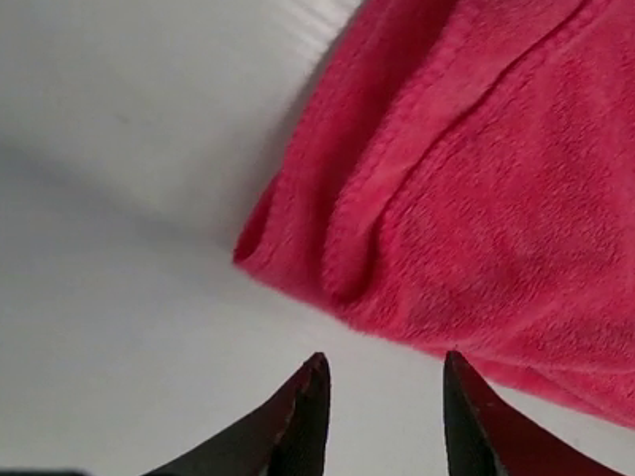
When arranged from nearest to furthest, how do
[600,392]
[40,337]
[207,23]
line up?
[207,23] → [40,337] → [600,392]

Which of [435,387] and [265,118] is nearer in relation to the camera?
[265,118]

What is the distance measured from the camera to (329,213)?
6.94 inches

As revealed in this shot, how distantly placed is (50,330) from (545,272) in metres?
0.153

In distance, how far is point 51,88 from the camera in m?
0.161

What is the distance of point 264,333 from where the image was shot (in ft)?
0.675

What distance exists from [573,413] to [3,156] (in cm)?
23.0

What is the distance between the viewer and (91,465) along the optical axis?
0.217 metres

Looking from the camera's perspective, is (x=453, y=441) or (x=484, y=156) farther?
(x=484, y=156)

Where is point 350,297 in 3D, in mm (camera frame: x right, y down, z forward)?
(9, 17, 181)

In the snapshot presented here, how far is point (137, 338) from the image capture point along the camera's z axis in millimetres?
198

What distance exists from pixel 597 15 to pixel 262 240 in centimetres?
10.9

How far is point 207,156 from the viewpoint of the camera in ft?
0.575

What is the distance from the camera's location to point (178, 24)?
0.159 meters

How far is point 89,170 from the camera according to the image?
172 millimetres

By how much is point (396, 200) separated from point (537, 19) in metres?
0.061

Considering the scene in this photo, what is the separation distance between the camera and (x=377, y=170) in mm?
170

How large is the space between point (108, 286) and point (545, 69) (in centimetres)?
13.8

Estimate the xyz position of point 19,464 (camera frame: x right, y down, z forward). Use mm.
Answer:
(-98, 75, 211)

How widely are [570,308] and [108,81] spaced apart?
158 mm

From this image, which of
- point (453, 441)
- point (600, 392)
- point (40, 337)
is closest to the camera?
point (453, 441)

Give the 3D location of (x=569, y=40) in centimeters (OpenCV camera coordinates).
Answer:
(6.8, -5.4, 16.6)

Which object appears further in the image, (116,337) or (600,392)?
(600,392)
